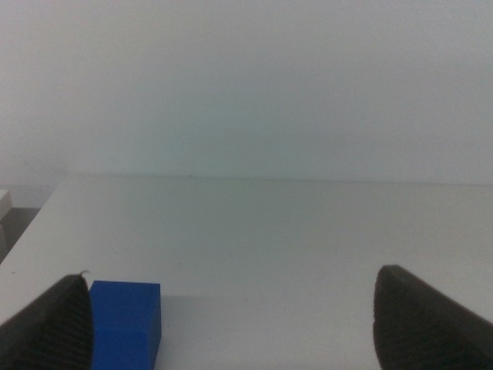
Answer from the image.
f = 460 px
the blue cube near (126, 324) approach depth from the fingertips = 15.5 cm.
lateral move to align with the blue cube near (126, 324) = Left by 6.4 cm.
